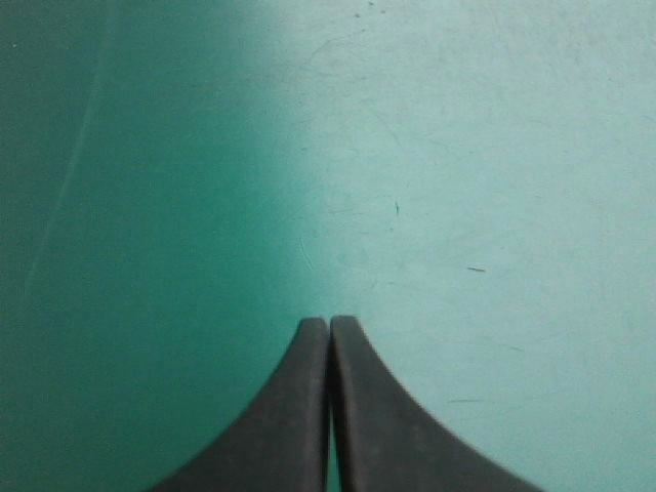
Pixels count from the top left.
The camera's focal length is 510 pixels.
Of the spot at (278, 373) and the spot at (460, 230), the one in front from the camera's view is the spot at (278, 373).
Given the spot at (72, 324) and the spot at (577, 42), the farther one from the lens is the spot at (577, 42).
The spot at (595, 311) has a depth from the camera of 0.245 m.
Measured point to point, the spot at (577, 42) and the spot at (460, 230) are 0.144 m apart.
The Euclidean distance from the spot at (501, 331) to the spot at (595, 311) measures 0.046 m.
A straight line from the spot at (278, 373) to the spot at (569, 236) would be 0.217 m long.
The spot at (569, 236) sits 0.260 m from the camera.
